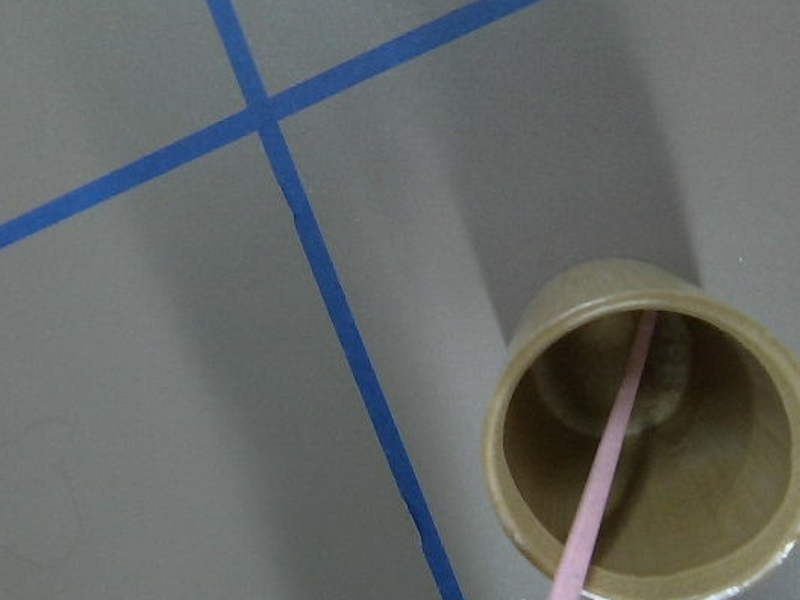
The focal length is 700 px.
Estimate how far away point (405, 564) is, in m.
0.327
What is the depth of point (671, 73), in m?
0.265
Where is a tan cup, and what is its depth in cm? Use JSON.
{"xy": [720, 476], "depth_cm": 21.1}
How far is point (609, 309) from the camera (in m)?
0.164
